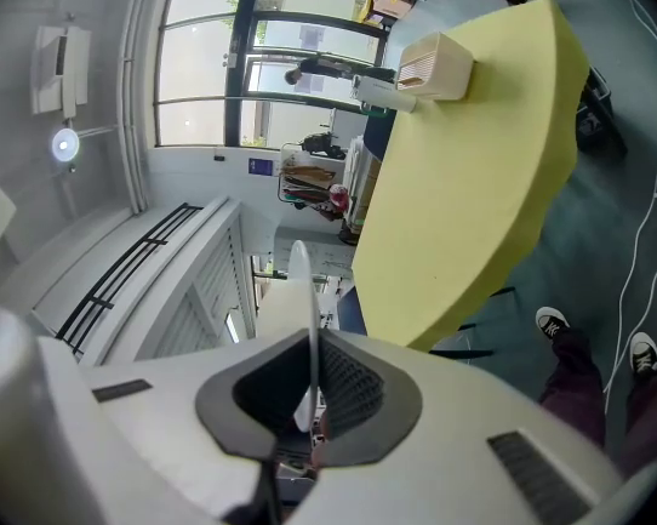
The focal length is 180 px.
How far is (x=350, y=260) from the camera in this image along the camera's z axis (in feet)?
12.590

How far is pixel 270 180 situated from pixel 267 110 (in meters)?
1.296

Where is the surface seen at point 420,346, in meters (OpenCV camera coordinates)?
(0.286, 0.265, 0.526)

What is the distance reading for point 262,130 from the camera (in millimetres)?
2740

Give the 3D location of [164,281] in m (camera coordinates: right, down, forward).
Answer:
(-1.801, 0.257, 1.597)

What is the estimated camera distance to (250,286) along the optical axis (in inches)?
198.72

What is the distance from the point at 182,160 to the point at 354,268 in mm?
3923

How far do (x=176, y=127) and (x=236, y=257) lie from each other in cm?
318.7

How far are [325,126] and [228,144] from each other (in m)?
1.882

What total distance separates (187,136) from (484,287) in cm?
461.3

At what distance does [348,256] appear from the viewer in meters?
3.776

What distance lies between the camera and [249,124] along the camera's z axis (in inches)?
103.84

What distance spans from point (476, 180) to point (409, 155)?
329 mm

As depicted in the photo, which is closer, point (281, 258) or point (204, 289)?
point (204, 289)

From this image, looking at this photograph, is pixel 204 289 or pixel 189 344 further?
pixel 204 289

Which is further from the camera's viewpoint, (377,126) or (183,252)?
(183,252)

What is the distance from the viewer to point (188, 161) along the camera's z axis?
2.672 meters

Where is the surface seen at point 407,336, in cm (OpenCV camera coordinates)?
(24.3, 22.9, 52.8)

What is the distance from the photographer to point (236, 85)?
6.896ft

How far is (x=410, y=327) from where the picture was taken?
0.524 meters

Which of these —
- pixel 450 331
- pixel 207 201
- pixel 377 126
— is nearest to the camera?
pixel 450 331

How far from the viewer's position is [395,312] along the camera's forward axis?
0.617m

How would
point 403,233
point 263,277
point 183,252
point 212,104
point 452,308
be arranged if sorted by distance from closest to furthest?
point 452,308, point 403,233, point 183,252, point 212,104, point 263,277
